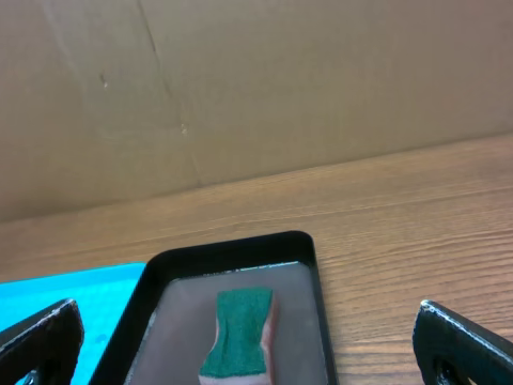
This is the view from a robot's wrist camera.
jaw tip to the black tray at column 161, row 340 distance ... 278 mm.
Hand cam up/down from the gripper axis for the sponge ... Down.
fingertip plane to the sponge ... 112 mm.
